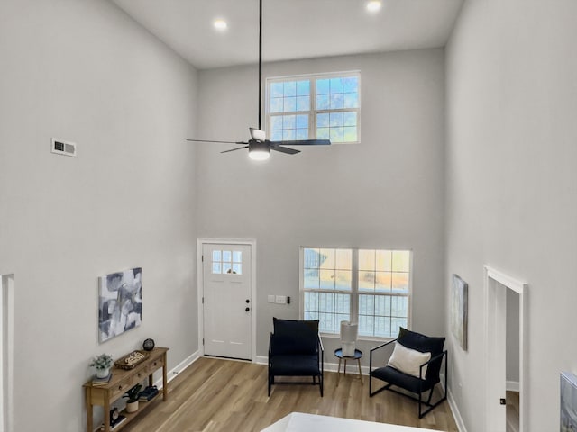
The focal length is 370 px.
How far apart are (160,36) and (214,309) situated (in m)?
4.46

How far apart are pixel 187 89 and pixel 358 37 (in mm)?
2909

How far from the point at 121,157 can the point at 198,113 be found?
2.31 meters

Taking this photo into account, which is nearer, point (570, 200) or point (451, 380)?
point (570, 200)

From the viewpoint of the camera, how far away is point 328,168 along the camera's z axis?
19.8 feet

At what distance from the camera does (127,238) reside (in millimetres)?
4719

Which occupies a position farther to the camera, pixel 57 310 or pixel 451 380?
pixel 451 380

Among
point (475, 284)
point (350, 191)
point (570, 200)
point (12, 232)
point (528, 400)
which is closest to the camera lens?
point (570, 200)

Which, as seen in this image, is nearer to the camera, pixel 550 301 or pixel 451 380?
pixel 550 301

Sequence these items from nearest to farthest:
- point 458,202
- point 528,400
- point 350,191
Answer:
point 528,400
point 458,202
point 350,191

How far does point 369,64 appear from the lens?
19.4 ft

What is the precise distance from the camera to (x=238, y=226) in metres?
6.39

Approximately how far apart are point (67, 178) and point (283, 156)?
3.31m

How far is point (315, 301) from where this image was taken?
243 inches

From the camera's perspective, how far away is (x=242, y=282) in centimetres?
638

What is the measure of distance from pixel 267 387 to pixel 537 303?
13.5 ft

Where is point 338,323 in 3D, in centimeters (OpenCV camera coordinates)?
(83, 178, 606)

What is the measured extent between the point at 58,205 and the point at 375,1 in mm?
4268

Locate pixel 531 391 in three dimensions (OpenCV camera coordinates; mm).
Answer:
(1625, 1173, 2449)

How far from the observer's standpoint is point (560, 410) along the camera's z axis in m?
2.02

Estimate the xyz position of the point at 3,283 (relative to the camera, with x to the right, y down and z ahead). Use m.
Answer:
(-2.49, 0.59, 3.20)

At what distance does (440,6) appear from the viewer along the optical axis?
14.9 ft

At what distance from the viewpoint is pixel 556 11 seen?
2.07 metres
